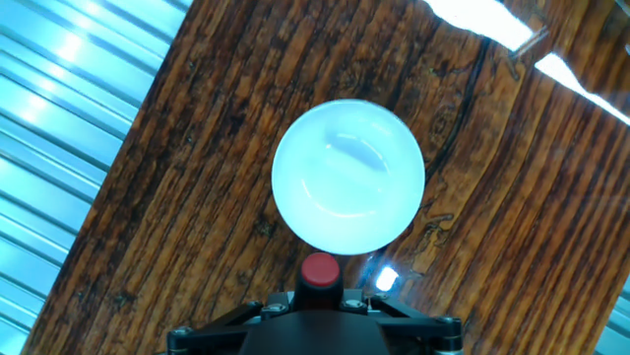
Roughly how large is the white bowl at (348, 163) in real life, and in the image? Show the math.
Physical size ~ 15.7 cm
Opposite edges: (348, 100), (348, 253)
Size in the image = 253 - 100 = 153 px
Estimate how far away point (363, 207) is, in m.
0.51
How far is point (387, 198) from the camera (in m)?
0.50
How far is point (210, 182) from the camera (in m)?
0.51
